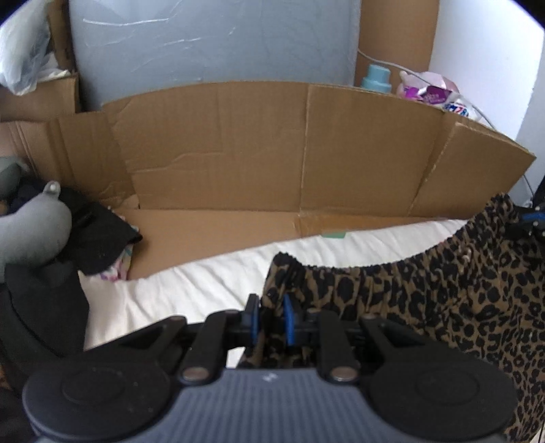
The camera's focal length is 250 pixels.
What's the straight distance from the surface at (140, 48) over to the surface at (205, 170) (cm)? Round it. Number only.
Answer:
20
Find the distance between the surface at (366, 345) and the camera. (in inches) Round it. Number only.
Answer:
3
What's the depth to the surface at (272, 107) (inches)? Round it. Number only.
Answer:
12
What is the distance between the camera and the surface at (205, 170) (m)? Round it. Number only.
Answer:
0.35
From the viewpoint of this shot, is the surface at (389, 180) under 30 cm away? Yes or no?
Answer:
no
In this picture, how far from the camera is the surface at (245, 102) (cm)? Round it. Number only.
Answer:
29
